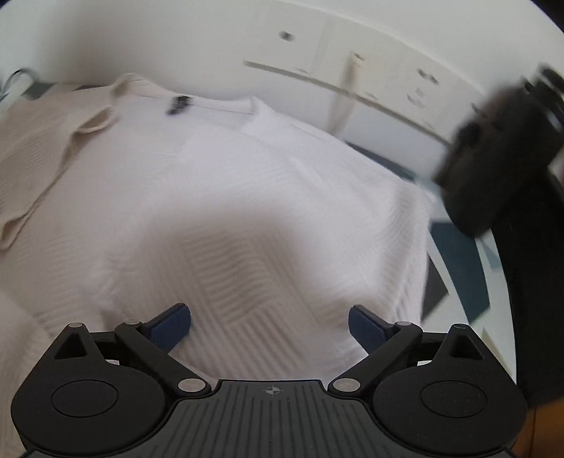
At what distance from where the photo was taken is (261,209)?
0.714ft

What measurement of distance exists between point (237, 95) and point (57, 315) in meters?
0.325

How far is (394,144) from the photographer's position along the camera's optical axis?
31.3 cm

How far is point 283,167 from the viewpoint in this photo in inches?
9.53

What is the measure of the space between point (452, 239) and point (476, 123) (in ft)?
0.528

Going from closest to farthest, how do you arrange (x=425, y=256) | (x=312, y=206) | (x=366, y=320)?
(x=366, y=320), (x=425, y=256), (x=312, y=206)

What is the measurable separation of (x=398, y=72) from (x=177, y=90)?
0.299m

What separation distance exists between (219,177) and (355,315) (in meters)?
0.164

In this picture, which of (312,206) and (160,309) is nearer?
(160,309)

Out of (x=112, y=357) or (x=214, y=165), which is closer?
(x=112, y=357)

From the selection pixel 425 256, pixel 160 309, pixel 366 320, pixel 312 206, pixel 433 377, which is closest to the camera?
pixel 433 377

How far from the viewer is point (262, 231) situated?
0.683 feet

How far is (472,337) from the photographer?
6.9 cm

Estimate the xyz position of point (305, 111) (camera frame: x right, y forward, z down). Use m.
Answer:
(0.048, 0.314, -0.176)

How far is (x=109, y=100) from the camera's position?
25.9 cm

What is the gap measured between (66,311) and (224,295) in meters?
0.115

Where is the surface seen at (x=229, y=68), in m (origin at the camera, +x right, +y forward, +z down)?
(-0.050, 0.287, -0.231)

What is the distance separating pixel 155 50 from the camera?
0.277 m

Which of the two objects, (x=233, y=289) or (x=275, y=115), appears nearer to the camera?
(x=233, y=289)

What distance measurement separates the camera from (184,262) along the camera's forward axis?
0.178 metres

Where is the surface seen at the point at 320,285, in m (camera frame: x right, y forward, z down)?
(0.039, 0.190, 0.029)

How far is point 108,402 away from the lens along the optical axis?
0.045 meters

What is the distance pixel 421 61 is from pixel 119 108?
375mm
